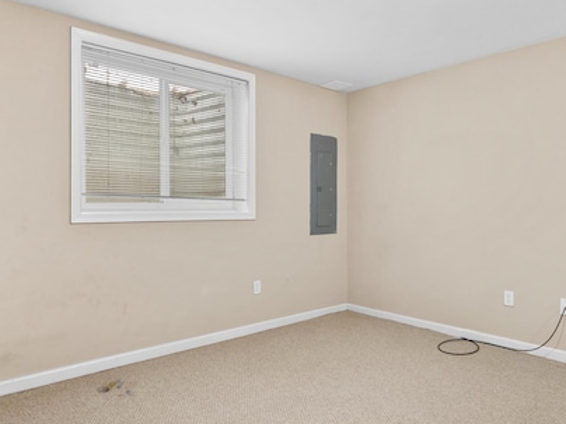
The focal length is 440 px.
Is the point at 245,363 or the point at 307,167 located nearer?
the point at 245,363

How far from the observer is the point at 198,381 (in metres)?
2.78

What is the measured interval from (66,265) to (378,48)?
102 inches

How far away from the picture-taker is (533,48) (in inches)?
119

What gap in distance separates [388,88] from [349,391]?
2751 millimetres

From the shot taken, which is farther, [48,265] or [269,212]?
[269,212]

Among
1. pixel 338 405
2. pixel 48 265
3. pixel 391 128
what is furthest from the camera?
pixel 391 128

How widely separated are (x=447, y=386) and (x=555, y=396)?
0.58m

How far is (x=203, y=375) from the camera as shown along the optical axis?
2872 millimetres

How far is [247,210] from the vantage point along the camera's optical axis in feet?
12.4

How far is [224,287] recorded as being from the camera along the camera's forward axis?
3635 millimetres

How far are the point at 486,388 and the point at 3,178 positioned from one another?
9.94 feet

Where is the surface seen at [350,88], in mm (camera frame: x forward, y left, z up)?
(4317, -682, 1217)

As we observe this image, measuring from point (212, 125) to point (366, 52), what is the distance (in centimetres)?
135

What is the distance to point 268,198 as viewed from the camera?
3.91 meters

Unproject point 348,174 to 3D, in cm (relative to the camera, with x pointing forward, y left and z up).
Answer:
(449, -68, 39)

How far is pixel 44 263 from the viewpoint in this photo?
9.31 ft

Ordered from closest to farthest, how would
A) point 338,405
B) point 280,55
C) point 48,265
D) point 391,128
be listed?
point 338,405
point 48,265
point 280,55
point 391,128

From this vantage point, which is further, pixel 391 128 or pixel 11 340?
pixel 391 128

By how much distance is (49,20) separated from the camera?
9.30 feet

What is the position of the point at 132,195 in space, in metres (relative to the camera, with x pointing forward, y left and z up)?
(3.24, 1.03, 0.12)

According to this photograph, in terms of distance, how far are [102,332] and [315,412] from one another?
1.56 meters

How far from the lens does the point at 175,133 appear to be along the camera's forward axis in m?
3.47
